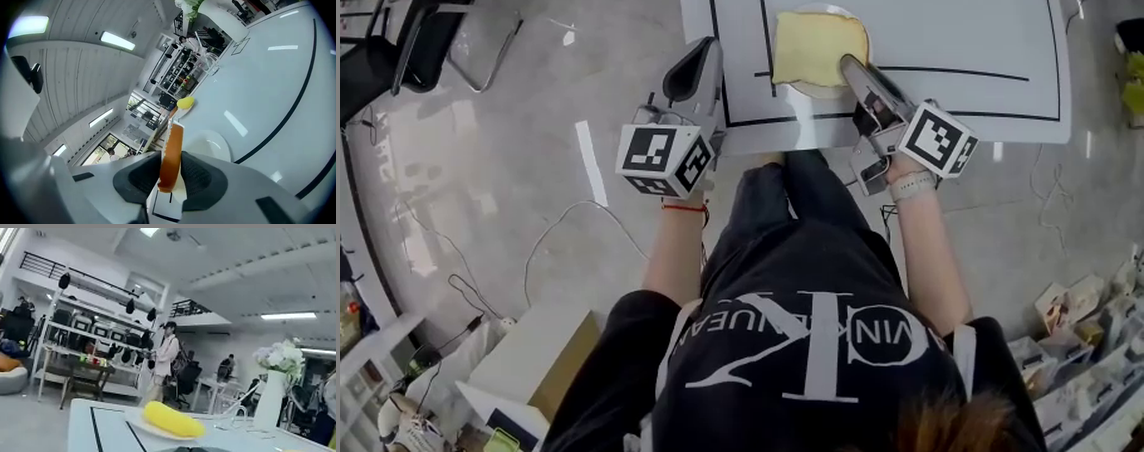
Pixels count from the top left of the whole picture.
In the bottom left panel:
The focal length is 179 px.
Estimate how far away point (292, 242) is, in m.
2.016
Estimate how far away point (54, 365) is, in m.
2.042
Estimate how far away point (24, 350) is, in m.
2.368
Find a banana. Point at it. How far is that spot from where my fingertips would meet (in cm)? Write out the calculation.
Where the fingertips would meet: at (202, 443), depth ≈ 11.0 cm
Banana: at (172, 420), depth ≈ 40.5 cm
Forward = object depth − fingertip depth = 40.5 − 11.0 = 29.5 cm
Right of the fingertips ≈ -5.0 cm
Down from the fingertips ≈ 8.6 cm
Straight-line distance = √(forward² + right² + down²) = √(29.5² + (-5.0)² + 8.6²) = 31.1 cm
